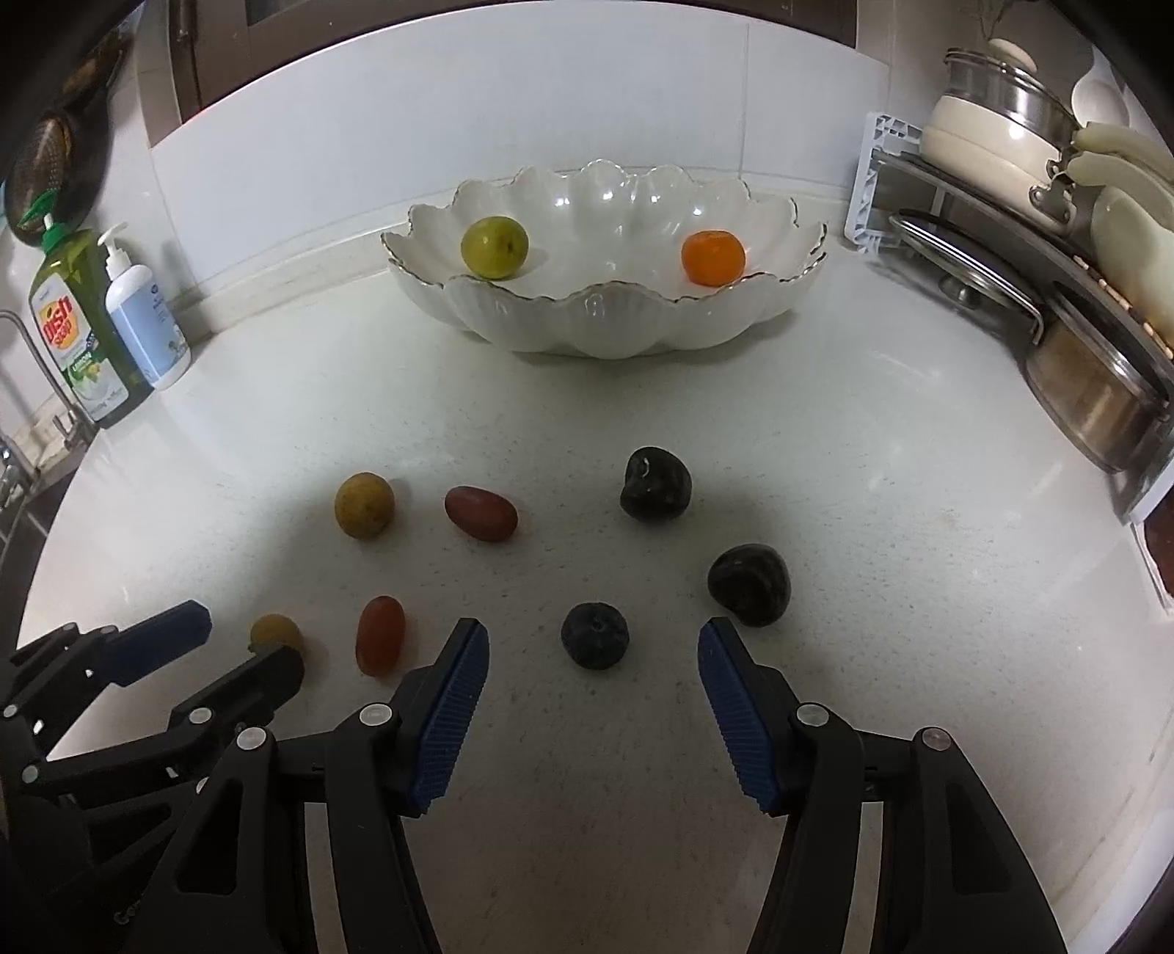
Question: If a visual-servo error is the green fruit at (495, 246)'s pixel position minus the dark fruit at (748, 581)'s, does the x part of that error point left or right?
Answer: left

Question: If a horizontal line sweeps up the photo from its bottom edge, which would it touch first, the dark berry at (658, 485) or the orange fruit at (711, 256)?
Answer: the dark berry

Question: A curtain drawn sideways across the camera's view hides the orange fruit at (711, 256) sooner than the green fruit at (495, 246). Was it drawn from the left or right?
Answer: right

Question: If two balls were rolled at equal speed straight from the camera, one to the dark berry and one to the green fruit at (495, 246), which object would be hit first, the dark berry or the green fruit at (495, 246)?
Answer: the dark berry

